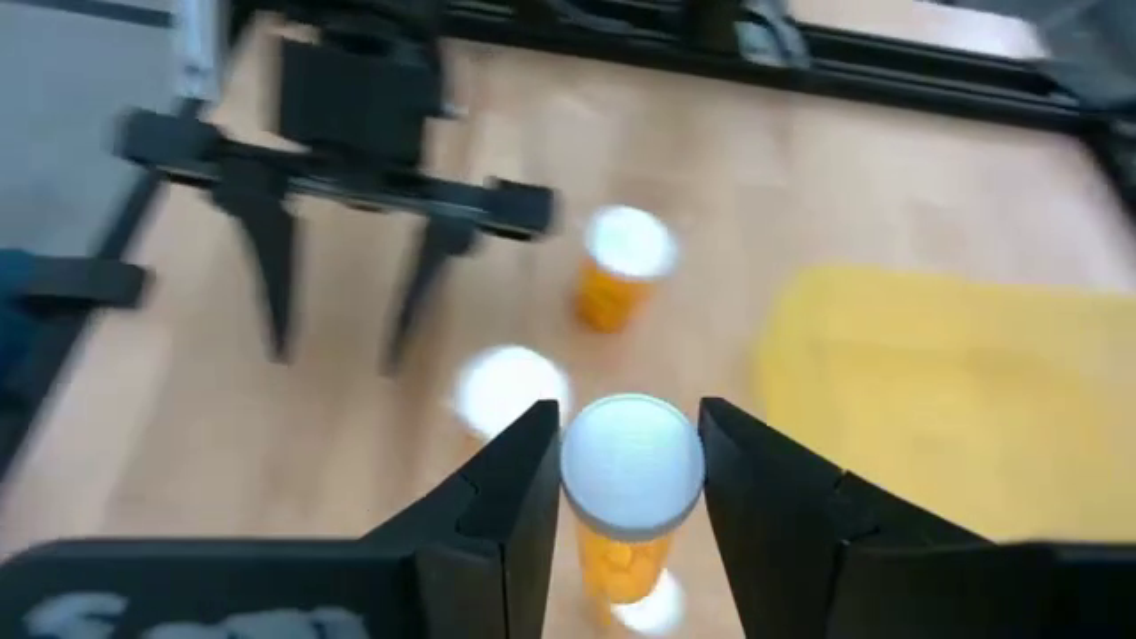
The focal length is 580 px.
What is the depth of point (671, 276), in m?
0.376
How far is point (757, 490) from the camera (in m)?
0.077
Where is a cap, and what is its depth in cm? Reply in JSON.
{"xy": [632, 464], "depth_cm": 10.3}
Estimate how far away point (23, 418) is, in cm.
27.5
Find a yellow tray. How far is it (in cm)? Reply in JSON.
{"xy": [952, 382], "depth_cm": 36.6}
